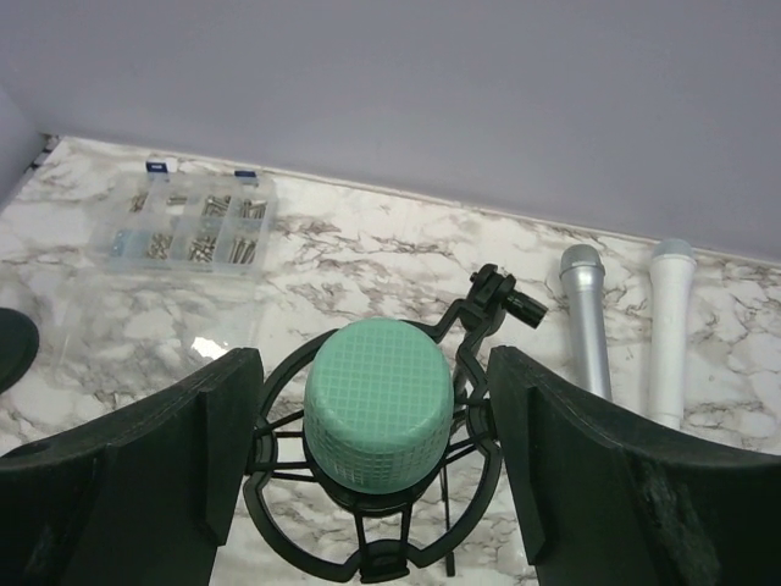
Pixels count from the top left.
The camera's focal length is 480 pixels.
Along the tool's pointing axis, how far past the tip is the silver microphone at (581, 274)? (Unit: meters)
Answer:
0.278 meters.
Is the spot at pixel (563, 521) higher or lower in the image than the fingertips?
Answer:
Lower.
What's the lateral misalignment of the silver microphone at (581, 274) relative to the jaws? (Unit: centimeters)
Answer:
Right 21.7 centimeters.
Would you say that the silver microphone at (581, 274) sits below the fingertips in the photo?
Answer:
No.
